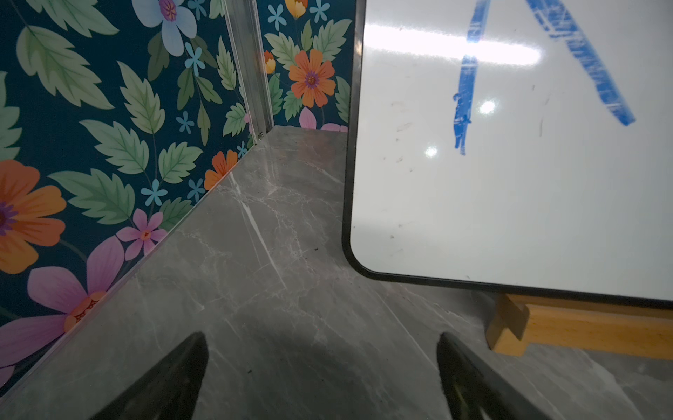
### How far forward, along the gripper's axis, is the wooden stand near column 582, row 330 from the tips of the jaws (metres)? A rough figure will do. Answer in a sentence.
The approach depth from the fingertips to the wooden stand near column 582, row 330 is about 0.02 metres.

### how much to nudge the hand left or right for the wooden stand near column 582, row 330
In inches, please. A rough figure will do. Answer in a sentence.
The lateral move that lines the hand up with the wooden stand near column 582, row 330 is 5 inches to the right.

